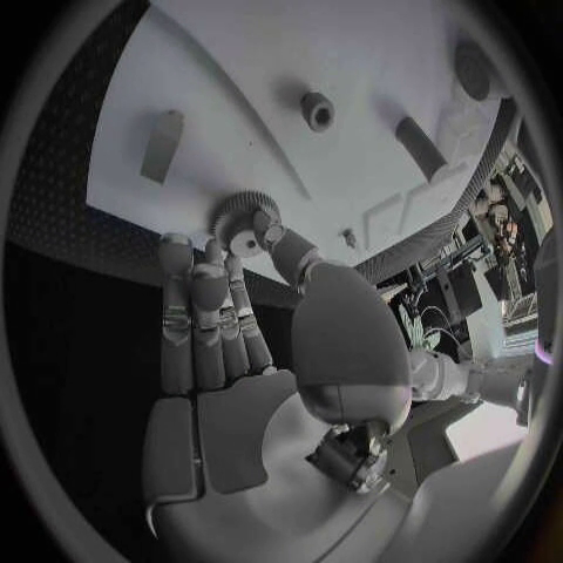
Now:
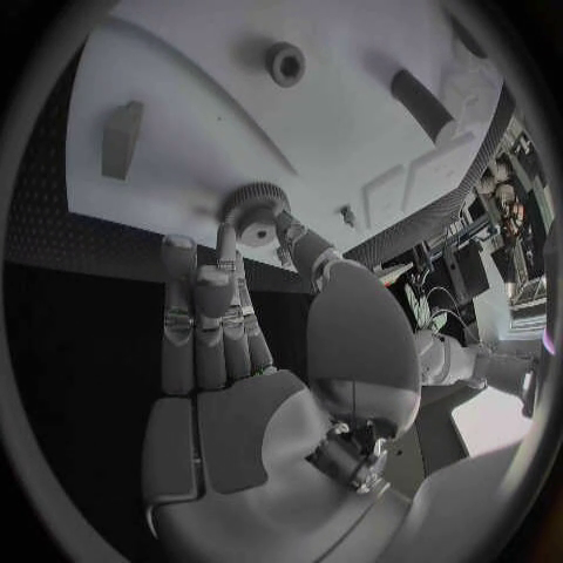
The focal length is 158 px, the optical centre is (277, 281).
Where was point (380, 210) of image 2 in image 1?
[379, 233]
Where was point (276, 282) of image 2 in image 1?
[276, 297]
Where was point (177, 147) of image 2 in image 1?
[209, 162]
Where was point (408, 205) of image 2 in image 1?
[405, 229]
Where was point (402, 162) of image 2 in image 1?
[401, 191]
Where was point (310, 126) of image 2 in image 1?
[327, 160]
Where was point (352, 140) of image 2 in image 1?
[360, 173]
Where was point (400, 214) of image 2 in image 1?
[397, 237]
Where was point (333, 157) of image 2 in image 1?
[343, 187]
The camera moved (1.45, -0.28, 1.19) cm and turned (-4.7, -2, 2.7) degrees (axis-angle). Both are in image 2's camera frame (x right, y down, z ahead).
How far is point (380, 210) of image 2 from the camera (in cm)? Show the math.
Same point in image 1: (379, 233)
Lens distortion: too large to triangulate
Estimated depth ≈ 18.3 cm
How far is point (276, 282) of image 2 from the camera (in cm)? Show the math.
Same point in image 1: (276, 297)
Lens distortion: small
With the camera's turn undone = (276, 297) rotated by (4.7, 2, -2.7) degrees = (282, 284)
Disparity in x = 282 - 276 = 6 px, too small to triangulate
Estimated depth ≈ 36.2 cm
